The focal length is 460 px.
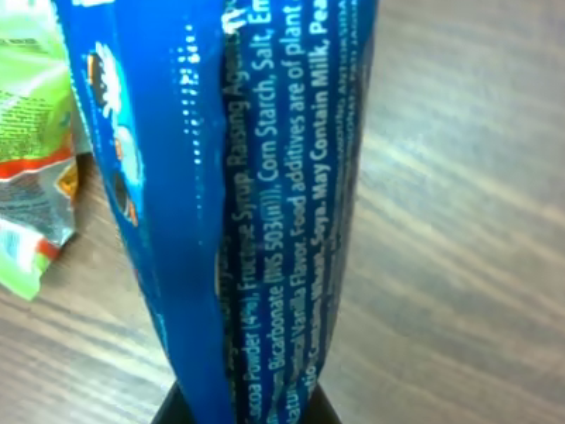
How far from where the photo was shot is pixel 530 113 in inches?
9.25

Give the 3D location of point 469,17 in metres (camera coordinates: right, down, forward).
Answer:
(0.094, -0.099, 0.237)

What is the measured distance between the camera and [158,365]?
25.9 centimetres

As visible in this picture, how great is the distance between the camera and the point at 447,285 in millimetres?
241

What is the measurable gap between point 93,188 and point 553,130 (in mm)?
246

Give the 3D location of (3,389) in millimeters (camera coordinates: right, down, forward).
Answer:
(-173, 110, 270)

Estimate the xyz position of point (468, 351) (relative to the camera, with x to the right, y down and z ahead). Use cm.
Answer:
(9.4, 7.1, 24.0)

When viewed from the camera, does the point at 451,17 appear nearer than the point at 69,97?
No

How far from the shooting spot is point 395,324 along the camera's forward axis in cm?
24.4

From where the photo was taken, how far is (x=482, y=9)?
0.236 m

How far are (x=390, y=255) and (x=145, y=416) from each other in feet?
0.547

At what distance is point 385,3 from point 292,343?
0.227m

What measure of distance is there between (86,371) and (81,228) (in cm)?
8.5

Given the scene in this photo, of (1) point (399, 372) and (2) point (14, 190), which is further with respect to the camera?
(1) point (399, 372)

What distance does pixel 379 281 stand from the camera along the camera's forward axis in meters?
0.244

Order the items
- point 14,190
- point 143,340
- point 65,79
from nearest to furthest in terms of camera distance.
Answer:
point 65,79, point 14,190, point 143,340

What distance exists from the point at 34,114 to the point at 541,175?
0.240m

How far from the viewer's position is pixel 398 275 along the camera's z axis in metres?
0.243

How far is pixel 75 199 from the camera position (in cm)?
26.1

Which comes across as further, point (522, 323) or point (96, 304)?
point (96, 304)

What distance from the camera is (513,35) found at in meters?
0.235

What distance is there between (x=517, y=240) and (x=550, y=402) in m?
0.082

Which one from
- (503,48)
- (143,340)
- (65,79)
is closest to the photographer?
(65,79)
